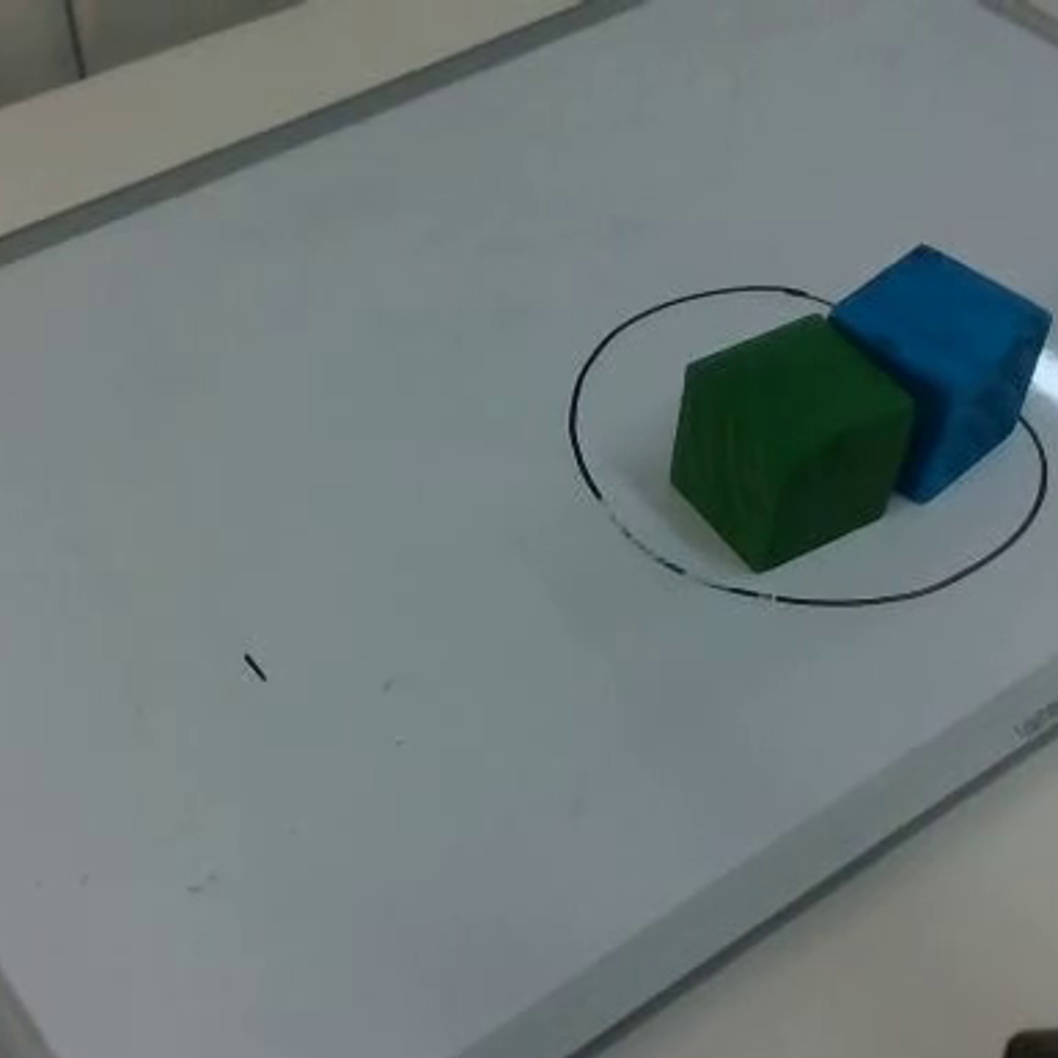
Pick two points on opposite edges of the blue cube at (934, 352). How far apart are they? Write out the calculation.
Physical span ≈ 6.5 cm
Edges: (875, 278), (1002, 437)
Span in the image = √((1002 − 875)² + (437 − 278)²) = 203 px
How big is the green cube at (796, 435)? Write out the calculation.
Physical span ≈ 7.3 cm
Edges: (679, 494), (898, 384)
Span in the image = √((898 − 679)² + (494 − 384)²) = 245 px
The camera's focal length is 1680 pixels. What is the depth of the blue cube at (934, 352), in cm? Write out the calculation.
Depth = focal length × physical span / span in the image = 1680 × 6.5 / 203 = 53.8 cm
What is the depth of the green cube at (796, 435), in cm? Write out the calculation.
Depth = focal length × physical span / span in the image = 1680 × 7.3 / 245 = 50.1 cm
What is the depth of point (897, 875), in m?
0.452
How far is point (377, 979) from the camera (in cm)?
43.1
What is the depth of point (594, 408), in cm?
57.1
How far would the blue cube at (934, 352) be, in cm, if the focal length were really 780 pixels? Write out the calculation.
Depth = focal length × physical span / span in the image = 780 × 6.5 / 203 = 25.0 cm
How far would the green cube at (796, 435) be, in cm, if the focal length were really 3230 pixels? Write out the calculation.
Depth = focal length × physical span / span in the image = 3230 × 7.3 / 245 = 96.2 cm
